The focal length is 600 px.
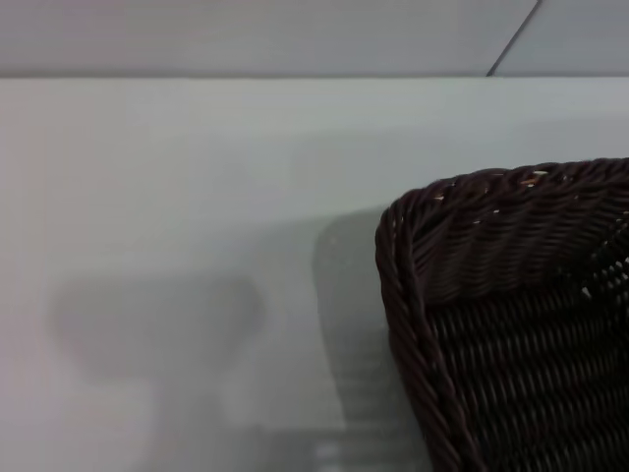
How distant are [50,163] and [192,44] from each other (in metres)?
0.125

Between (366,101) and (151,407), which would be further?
(366,101)

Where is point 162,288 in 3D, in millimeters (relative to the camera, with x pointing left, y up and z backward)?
(90, -31, -373)

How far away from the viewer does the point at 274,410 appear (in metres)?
0.352

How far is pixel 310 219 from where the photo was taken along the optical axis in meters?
0.417

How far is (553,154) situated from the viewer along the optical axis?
0.489 m

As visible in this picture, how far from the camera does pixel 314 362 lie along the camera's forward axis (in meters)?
0.371

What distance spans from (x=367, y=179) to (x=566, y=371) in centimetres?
19.0

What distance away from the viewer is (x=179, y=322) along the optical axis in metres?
0.365

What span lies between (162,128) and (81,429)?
0.208 m

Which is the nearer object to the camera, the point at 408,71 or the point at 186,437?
the point at 186,437

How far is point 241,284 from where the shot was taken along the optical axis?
0.384 m

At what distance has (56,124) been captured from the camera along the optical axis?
16.33 inches

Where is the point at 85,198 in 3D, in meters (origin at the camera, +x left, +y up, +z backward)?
(0.144, 0.026, -0.392)

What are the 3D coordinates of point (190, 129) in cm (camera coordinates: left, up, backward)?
(8.5, 7.9, -43.2)

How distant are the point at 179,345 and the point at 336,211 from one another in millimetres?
144

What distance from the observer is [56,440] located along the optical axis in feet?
1.079

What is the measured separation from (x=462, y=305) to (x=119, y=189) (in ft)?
0.809

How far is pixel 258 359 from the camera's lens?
364 mm

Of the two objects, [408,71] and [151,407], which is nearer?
[151,407]

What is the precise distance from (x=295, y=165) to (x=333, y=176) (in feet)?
0.096
